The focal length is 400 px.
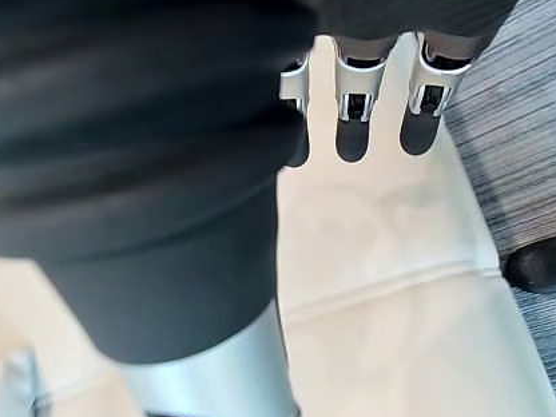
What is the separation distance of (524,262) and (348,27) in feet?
1.79

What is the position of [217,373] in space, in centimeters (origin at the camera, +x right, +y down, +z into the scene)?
(-1.1, 3.0, 7.6)

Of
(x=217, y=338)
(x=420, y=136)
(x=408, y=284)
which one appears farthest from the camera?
(x=408, y=284)

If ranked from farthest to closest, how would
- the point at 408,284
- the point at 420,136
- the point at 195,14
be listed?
the point at 408,284, the point at 420,136, the point at 195,14

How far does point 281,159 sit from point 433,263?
226 mm

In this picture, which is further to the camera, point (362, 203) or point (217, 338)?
point (362, 203)

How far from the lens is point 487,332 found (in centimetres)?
25.3

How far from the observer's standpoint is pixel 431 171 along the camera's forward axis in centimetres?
29.1

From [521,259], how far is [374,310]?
1.262 feet

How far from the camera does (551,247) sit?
19.70 inches

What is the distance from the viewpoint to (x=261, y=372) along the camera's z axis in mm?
81

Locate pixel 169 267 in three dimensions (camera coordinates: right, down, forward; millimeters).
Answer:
(-17, 9, 66)

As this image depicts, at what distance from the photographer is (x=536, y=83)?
538mm

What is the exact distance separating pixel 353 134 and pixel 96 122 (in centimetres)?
13.6

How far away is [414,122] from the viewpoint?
0.515 feet

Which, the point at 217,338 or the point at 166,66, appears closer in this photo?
the point at 166,66

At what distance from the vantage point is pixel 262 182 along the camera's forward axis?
67mm

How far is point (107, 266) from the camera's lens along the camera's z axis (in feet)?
0.21

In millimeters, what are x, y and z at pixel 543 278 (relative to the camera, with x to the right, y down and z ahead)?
(349, 93, 500)

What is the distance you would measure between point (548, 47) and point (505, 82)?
0.237 feet

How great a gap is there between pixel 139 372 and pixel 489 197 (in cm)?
58.9

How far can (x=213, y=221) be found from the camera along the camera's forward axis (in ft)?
0.21

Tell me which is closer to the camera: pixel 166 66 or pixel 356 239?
pixel 166 66
